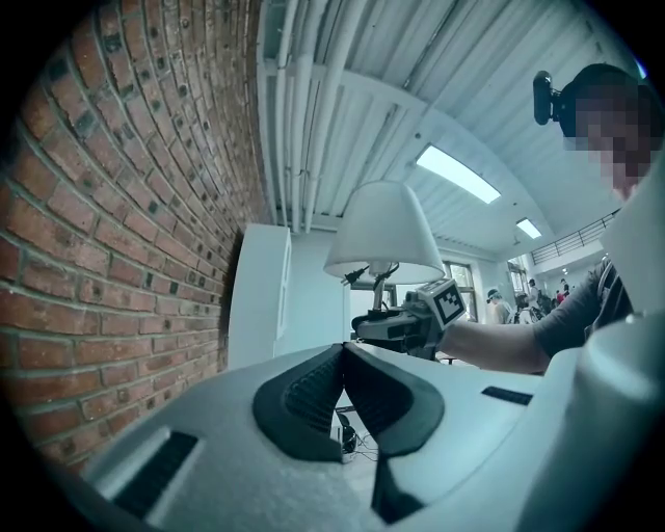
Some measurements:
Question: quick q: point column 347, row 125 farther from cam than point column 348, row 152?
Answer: no

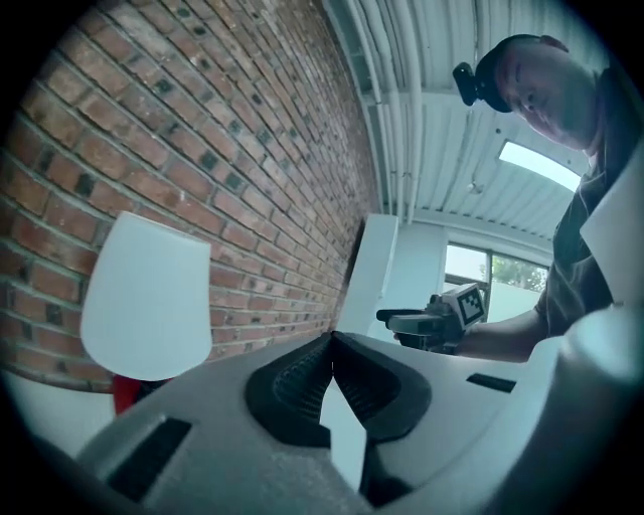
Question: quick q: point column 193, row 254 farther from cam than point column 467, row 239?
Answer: no

